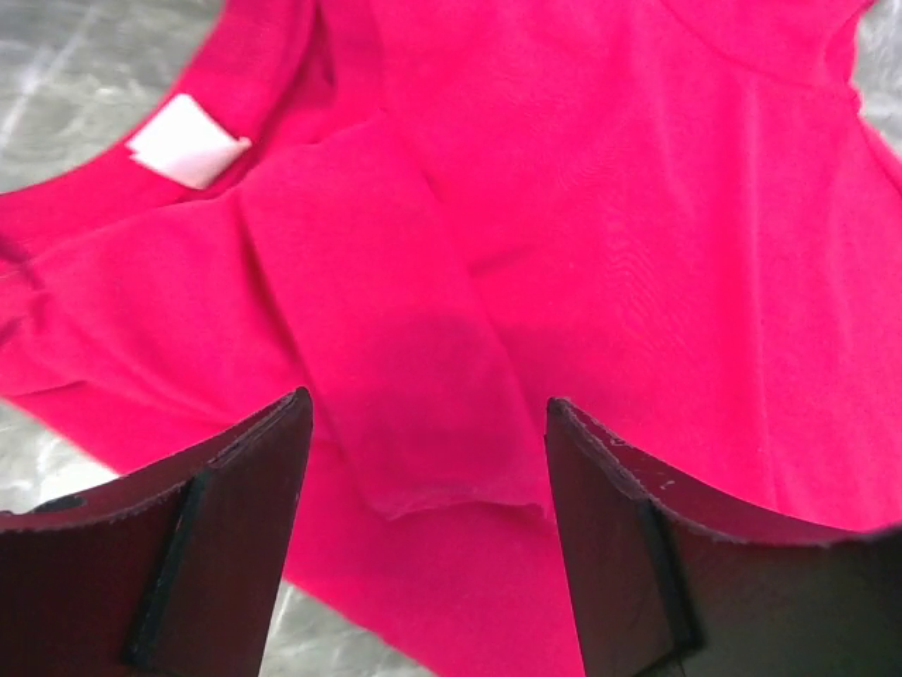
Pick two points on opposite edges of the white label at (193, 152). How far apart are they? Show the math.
Actual span ~ 2.6 cm
Edge pixels: (156, 115), (216, 175)
Apparent span = sqrt((216 - 156)**2 + (175 - 115)**2) = 85 px
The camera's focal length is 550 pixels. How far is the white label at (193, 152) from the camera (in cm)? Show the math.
Depth = focal length * actual span / apparent span = 550 * 2.6 / 85 = 16.8 cm
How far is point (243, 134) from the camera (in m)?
0.19
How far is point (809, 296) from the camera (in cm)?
26.2
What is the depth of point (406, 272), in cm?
21.7
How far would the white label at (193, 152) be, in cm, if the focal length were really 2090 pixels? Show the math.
Depth = focal length * actual span / apparent span = 2090 * 2.6 / 85 = 63.9 cm
